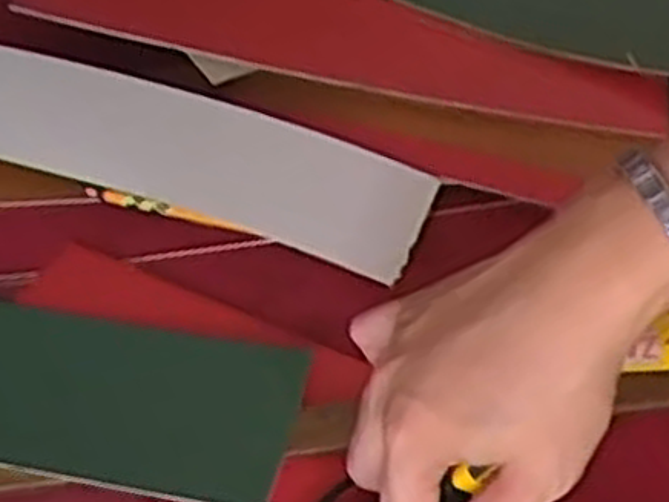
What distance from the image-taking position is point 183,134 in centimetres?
59.8

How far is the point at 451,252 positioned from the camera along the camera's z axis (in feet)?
1.906

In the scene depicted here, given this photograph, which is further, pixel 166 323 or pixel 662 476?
pixel 166 323

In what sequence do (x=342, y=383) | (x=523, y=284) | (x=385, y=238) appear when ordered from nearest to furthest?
(x=523, y=284) < (x=342, y=383) < (x=385, y=238)

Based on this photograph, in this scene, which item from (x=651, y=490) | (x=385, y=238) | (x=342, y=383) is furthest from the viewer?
(x=385, y=238)

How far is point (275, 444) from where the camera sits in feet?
1.832

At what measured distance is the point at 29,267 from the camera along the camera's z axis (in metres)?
0.566

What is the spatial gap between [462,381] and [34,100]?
0.340 meters

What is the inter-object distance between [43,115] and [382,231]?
0.197 meters

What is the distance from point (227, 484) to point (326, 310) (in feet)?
0.349

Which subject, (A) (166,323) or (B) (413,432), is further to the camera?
(A) (166,323)

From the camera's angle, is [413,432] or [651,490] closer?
[413,432]

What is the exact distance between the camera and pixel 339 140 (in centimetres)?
60.8

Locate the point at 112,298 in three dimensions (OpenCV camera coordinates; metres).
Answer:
(-0.108, 0.023, 0.548)

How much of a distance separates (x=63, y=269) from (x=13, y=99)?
0.120 metres

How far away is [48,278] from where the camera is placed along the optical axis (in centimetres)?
56.1

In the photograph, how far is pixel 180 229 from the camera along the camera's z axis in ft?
1.902

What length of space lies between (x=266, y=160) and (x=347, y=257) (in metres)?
0.072

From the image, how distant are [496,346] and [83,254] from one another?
0.265 metres

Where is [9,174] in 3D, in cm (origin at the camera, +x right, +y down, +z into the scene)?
(-17.5, -4.1, 60.6)

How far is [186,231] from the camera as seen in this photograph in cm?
57.9

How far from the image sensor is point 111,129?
603 millimetres

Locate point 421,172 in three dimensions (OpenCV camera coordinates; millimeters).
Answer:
(46, -42, 608)
